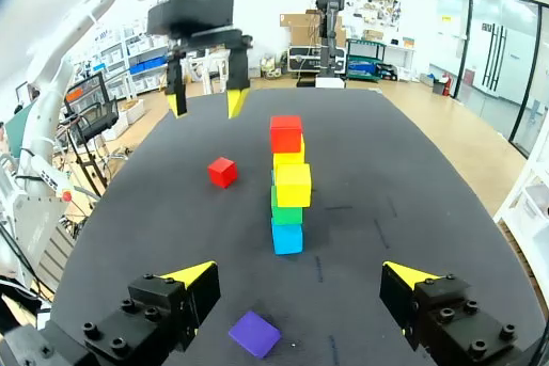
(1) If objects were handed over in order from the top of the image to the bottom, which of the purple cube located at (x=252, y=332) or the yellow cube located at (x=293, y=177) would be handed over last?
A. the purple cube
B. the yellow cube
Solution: A
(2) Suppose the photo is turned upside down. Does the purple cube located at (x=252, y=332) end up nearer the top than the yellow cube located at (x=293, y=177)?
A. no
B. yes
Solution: B
